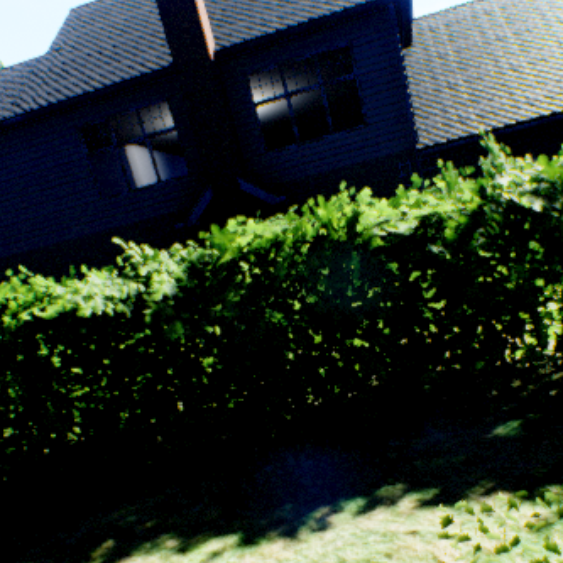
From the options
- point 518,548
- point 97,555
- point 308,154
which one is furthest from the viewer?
point 308,154

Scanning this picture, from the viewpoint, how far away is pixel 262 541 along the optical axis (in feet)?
12.5

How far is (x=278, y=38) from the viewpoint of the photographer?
574 inches

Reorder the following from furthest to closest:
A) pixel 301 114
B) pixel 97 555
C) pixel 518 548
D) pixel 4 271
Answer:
1. pixel 301 114
2. pixel 4 271
3. pixel 97 555
4. pixel 518 548

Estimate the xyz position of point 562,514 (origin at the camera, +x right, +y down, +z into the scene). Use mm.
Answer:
(1815, 1499, 3135)

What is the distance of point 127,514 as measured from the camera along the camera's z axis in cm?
495

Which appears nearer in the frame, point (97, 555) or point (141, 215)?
point (97, 555)

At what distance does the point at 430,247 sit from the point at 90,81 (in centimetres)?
1415

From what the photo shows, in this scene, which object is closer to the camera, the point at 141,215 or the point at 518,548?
the point at 518,548

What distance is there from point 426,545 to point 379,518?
512mm

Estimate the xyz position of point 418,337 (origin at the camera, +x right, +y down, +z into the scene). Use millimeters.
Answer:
(1389, 577, 5294)

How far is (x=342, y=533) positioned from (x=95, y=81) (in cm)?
1549

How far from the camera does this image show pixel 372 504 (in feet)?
12.8

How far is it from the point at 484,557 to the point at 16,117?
16.8m

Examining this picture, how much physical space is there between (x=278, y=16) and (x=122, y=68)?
448 cm

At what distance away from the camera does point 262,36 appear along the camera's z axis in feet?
48.6

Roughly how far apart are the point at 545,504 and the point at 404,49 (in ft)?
55.5

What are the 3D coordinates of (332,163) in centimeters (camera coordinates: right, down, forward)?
(143, -300, 1499)

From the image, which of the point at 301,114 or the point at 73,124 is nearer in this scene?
the point at 73,124

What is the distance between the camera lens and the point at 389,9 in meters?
13.9

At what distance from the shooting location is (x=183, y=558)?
3.87m

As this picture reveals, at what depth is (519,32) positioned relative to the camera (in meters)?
16.3

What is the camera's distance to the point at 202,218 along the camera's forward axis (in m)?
15.4
